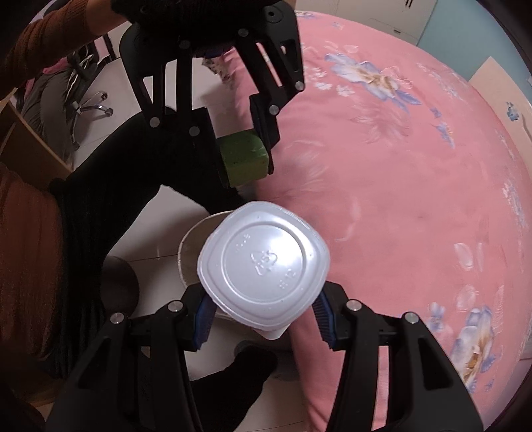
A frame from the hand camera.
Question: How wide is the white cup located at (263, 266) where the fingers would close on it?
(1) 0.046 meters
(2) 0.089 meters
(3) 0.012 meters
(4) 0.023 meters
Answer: (1) 0.046 meters

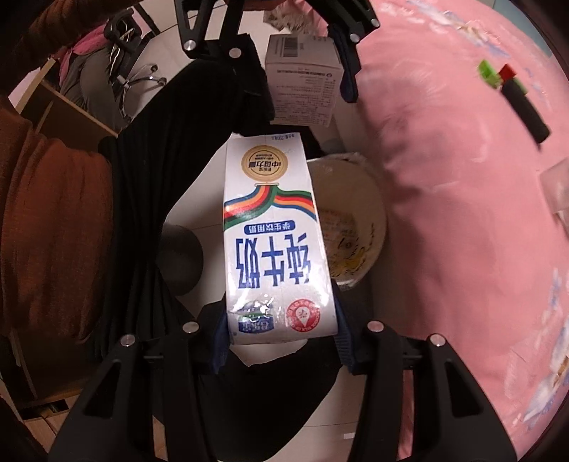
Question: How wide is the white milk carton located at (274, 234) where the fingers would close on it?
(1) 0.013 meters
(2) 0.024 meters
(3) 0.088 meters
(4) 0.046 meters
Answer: (4) 0.046 meters

